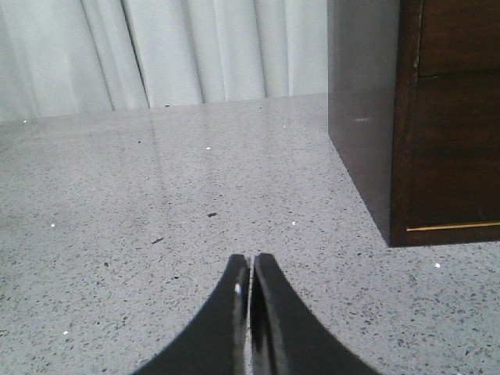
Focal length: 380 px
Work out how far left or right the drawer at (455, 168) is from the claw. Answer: Should be 5.2 in right.
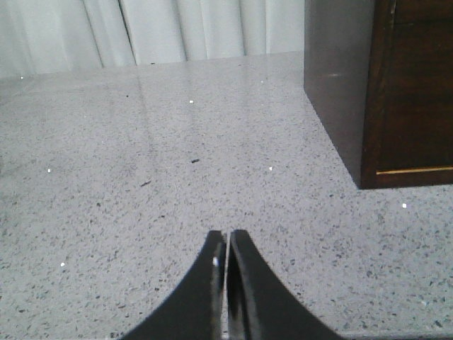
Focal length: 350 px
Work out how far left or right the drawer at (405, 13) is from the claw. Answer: Should be 4.2 in right.
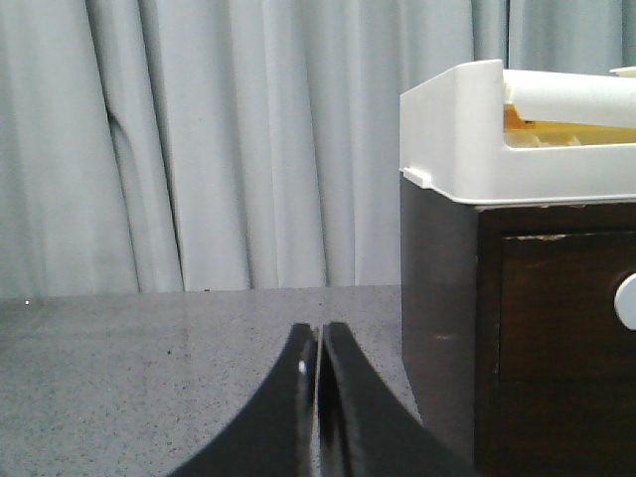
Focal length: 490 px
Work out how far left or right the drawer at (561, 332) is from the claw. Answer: Should be 5.0 in right.
